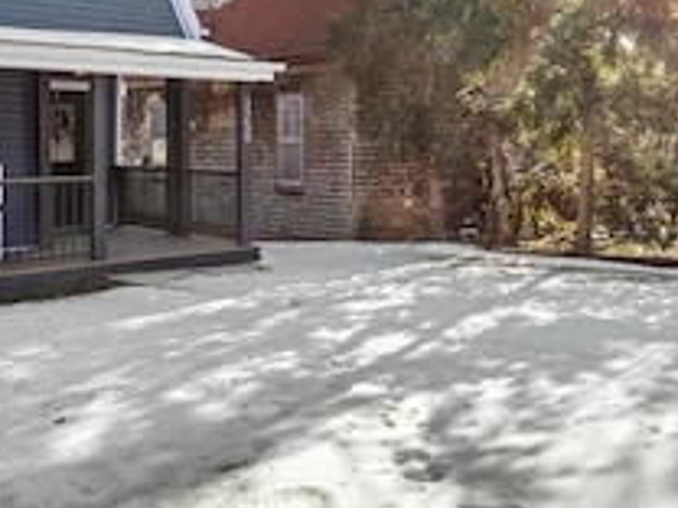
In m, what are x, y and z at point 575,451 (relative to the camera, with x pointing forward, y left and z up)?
(4.73, -1.18, -0.97)

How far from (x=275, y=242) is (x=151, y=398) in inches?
352

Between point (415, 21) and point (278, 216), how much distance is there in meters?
4.36

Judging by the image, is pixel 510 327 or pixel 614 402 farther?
pixel 510 327

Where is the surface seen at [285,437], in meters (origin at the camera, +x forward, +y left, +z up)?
(5.06, 0.26, -0.93)

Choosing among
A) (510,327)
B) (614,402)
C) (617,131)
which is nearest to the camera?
(614,402)

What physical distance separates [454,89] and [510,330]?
709 cm

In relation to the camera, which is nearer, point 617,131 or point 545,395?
point 545,395

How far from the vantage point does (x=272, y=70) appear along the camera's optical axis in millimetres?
11602

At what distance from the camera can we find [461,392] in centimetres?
590

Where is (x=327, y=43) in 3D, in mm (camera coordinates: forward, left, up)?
(14595, 142, 3238)

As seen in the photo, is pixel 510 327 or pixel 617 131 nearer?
pixel 510 327

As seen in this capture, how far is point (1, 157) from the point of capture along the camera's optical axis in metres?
11.6

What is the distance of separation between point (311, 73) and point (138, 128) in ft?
26.4

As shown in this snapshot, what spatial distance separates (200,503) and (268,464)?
515mm

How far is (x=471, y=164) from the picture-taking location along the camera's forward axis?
14848mm

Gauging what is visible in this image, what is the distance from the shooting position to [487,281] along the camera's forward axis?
10669 mm

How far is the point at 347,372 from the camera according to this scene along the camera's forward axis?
6.44m

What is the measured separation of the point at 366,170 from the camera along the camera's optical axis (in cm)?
1491

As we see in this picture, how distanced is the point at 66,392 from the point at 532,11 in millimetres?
8942

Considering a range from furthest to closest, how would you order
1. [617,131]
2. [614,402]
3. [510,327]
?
[617,131] → [510,327] → [614,402]

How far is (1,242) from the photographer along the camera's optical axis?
11.3 meters

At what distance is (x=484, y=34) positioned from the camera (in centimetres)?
1280
